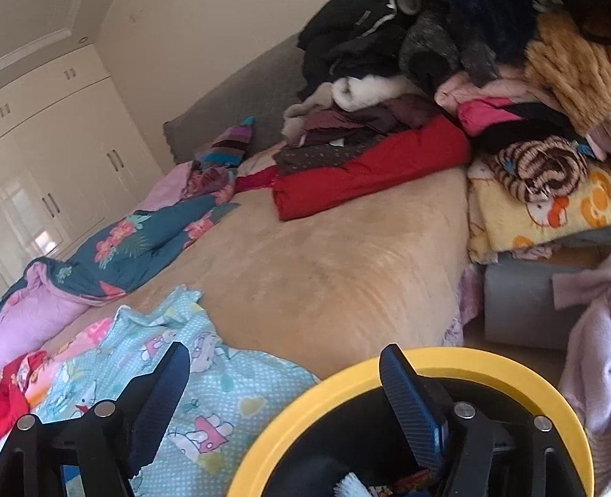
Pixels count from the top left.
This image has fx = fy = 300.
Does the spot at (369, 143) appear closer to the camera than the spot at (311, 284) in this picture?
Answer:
No
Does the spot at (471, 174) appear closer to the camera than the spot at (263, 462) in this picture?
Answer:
No
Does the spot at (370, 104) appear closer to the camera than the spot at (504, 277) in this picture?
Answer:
No
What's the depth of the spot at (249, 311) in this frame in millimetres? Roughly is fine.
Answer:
~471 mm
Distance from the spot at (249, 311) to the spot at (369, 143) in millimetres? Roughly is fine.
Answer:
~512 mm
